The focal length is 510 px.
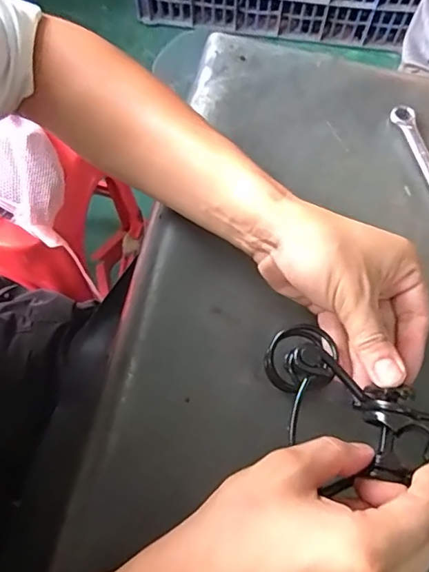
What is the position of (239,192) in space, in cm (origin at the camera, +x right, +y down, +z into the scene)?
(1.7, -6.0, 33.4)

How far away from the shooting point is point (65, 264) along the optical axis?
74.7cm

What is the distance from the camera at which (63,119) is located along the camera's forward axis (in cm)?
40.0

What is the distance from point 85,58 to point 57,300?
21.5cm

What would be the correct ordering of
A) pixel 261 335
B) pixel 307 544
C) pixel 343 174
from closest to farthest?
pixel 307 544 → pixel 261 335 → pixel 343 174

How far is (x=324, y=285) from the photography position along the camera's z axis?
0.308m

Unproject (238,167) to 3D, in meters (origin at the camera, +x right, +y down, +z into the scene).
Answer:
(0.016, -0.076, 0.338)

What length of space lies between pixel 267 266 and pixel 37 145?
0.473m

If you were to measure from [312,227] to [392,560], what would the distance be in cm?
18.9

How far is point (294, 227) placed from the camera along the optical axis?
0.318 m

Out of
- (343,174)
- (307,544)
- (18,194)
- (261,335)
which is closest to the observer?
(307,544)

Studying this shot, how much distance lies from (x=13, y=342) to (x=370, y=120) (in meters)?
0.380

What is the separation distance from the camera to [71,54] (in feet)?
1.268

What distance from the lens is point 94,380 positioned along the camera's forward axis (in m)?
0.451

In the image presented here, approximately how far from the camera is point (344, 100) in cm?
45.8

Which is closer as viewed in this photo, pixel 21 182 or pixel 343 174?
pixel 343 174

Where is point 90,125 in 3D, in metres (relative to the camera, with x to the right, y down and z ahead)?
(-0.091, -0.118, 0.389)

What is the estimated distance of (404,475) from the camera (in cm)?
27.1

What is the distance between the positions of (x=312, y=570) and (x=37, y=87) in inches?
14.66

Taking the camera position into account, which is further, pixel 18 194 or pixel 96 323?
pixel 18 194

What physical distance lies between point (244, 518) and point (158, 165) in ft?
0.808

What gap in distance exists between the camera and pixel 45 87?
0.396 metres
